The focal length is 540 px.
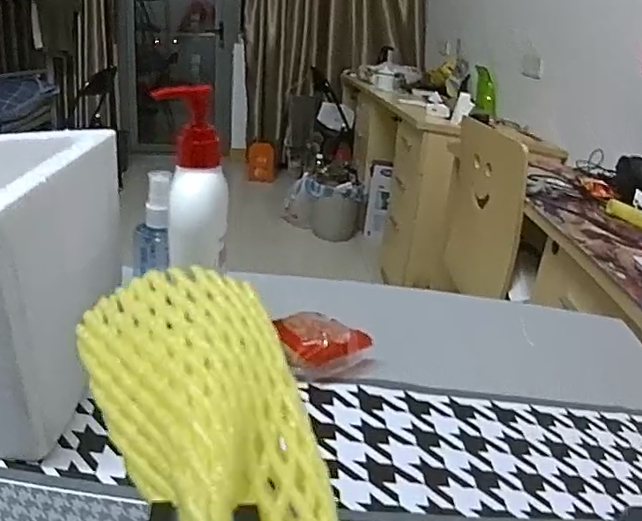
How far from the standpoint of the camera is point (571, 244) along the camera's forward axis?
0.825 m

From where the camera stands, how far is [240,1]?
11.450 ft

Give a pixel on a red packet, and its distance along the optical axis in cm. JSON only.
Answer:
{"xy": [322, 340], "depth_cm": 38.6}

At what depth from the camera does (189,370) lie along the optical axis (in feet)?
0.424

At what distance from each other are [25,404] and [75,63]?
147.03 inches

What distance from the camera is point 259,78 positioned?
3529mm

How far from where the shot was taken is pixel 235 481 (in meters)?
0.110

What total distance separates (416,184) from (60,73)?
2.761 meters

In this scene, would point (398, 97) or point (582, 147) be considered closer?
point (582, 147)

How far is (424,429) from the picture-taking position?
0.350 meters

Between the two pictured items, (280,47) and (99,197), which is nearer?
(99,197)

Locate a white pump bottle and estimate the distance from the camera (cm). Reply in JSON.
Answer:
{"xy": [198, 195], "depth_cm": 32.1}

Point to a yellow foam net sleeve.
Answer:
(212, 380)

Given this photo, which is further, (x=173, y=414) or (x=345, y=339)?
(x=345, y=339)

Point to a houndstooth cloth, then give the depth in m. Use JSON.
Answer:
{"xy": [467, 450], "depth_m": 0.336}

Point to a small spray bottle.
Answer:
[154, 230]

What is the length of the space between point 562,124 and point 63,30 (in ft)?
9.642

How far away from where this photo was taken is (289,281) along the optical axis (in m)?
0.518

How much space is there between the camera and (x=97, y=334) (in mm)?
146

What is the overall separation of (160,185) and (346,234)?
2.259 m

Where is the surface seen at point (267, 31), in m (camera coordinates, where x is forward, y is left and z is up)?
(3.430, 0.282, 1.564)

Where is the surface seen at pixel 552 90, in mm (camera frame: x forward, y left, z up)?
(1898, -911, 688)
